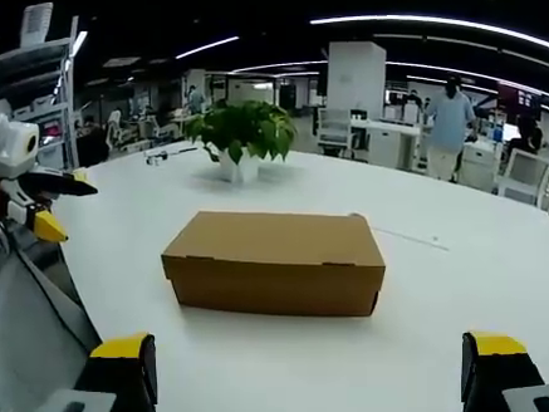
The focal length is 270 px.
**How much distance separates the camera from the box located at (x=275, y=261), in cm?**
31.9 cm

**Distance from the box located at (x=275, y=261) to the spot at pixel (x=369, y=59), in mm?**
5981 mm

